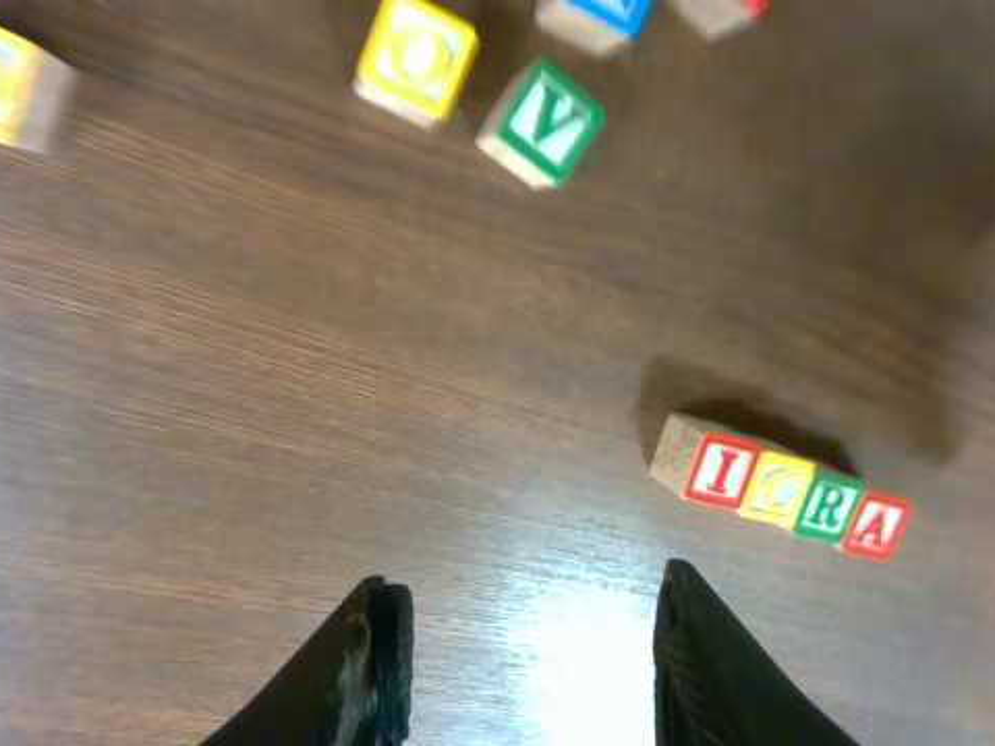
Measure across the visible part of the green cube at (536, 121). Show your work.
Real size ~ 3.3 cm
Opposite edges: (503, 98), (583, 154)
Apparent size = sqrt((583 - 503)**2 + (154 - 98)**2) = 98 px
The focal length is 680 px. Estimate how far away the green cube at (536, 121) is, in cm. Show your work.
Depth = focal length * real size / apparent size = 680 * 3.3 / 98 = 22.9 cm
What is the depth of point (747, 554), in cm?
33.4
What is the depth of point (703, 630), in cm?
7.5
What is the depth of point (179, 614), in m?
0.265
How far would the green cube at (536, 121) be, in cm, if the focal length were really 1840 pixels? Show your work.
Depth = focal length * real size / apparent size = 1840 * 3.3 / 98 = 62.0 cm
